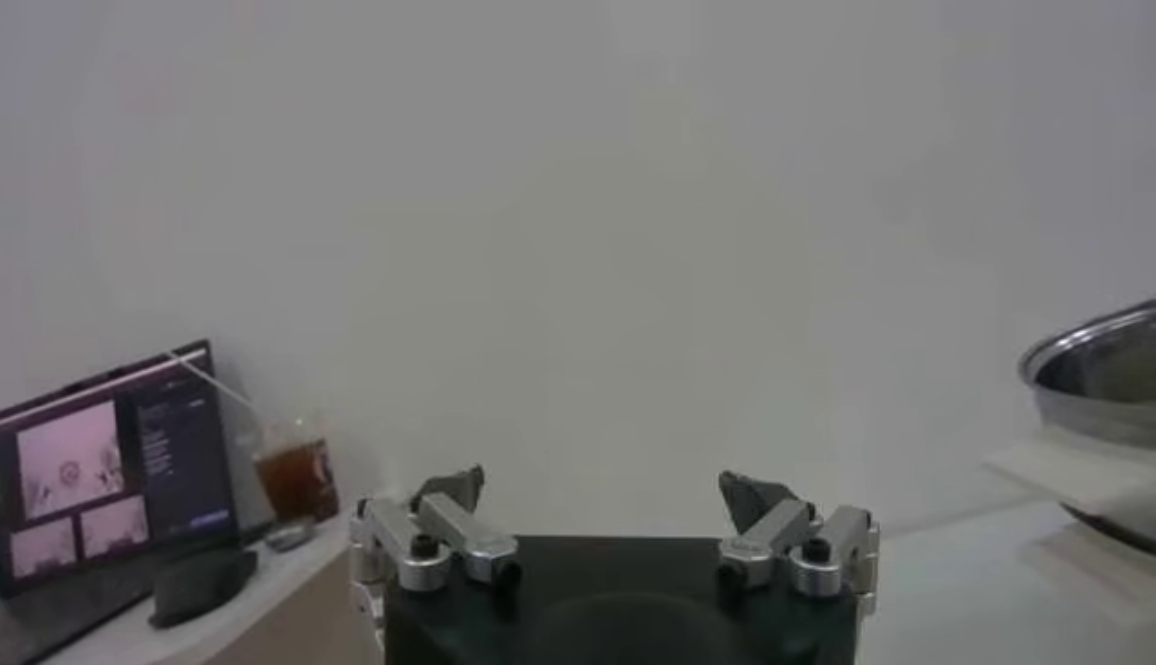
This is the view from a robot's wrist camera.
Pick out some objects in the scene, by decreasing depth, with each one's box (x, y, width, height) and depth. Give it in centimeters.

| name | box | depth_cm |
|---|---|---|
| laptop | [0, 342, 237, 323] | 73.7 |
| metal bowl | [1019, 300, 137, 150] | 39.0 |

